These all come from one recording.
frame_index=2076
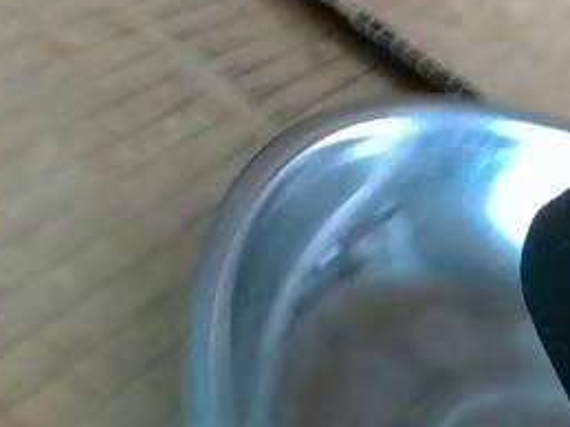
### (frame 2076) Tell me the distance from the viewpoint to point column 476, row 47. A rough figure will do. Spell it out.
twenty-six centimetres

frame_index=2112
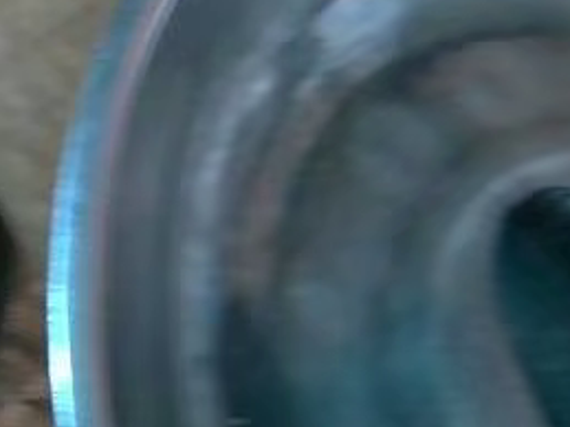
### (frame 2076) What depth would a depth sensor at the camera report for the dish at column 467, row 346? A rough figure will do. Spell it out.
eighteen centimetres

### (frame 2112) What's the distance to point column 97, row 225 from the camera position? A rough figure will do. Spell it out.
eight centimetres

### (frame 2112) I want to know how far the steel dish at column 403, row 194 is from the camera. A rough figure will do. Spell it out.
twelve centimetres

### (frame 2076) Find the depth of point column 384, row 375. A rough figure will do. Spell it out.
sixteen centimetres

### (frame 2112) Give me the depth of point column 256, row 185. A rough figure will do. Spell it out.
eleven centimetres

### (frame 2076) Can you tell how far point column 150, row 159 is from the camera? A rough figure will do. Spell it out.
eighteen centimetres

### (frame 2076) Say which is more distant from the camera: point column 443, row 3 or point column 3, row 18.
point column 443, row 3

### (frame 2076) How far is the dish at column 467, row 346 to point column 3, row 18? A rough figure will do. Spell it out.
twelve centimetres

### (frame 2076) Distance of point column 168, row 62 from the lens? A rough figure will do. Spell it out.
twenty centimetres

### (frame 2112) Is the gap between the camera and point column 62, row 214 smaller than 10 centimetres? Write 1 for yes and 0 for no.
1

